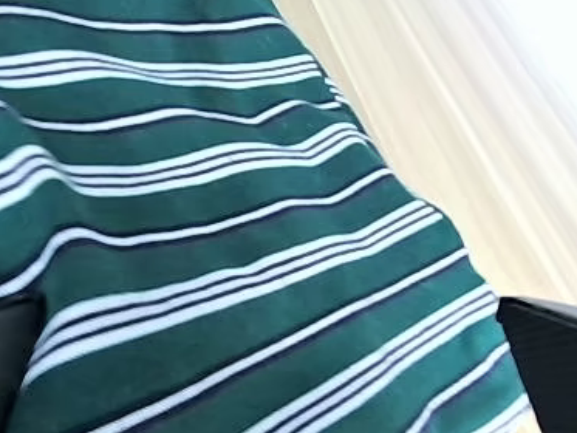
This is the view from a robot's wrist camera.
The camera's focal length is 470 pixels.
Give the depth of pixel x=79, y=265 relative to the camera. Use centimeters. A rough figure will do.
10 cm
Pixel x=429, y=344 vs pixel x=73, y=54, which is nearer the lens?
Pixel x=73, y=54
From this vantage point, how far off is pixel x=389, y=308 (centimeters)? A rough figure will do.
16 cm
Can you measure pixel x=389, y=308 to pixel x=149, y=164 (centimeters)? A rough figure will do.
9 cm
